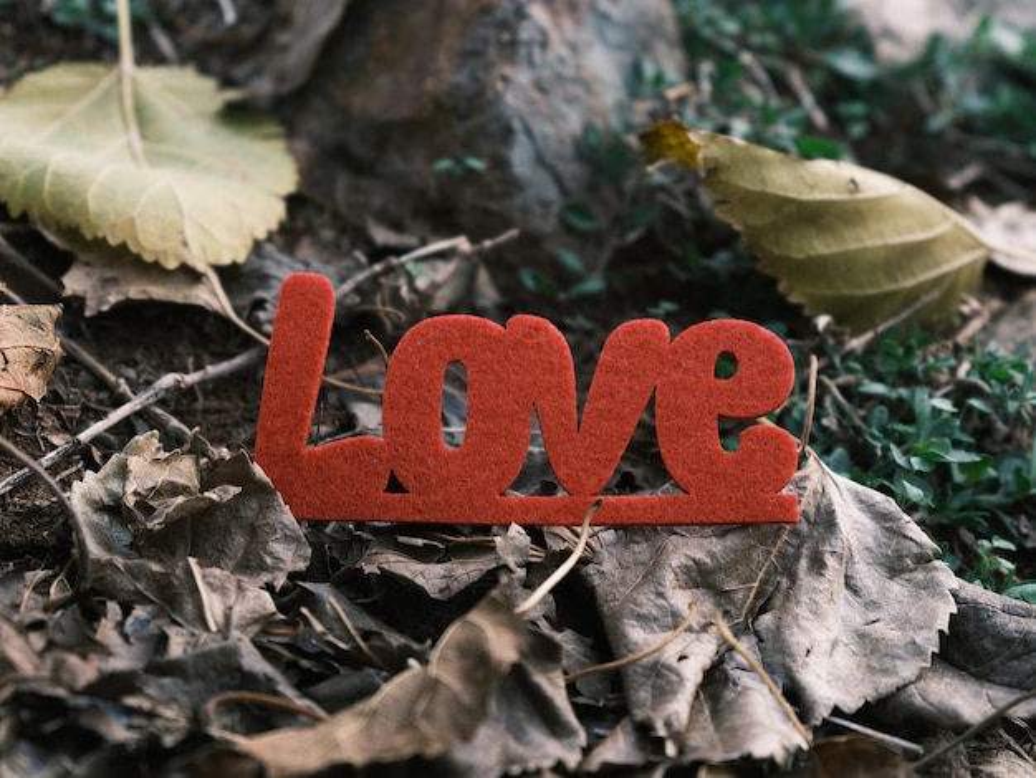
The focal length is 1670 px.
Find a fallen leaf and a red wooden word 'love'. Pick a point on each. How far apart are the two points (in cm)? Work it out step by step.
Fallen leaf: at (781, 596), depth ≈ 29.8 cm
Red wooden word 'love': at (508, 413), depth ≈ 30.2 cm
Difference across the image ≈ 5.9 cm
Depth difference = 30.2 - 29.8 = 0.4 cm
Total distance = √(difference across the image² + depth difference²) = √(5.9² + 0.4²) = 5.9 cm
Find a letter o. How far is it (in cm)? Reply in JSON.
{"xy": [484, 408], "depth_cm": 30.2}
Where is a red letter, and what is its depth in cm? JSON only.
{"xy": [293, 414], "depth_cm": 30.4}
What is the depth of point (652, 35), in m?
0.415
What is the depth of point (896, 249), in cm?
36.4
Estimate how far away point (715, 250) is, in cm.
38.8
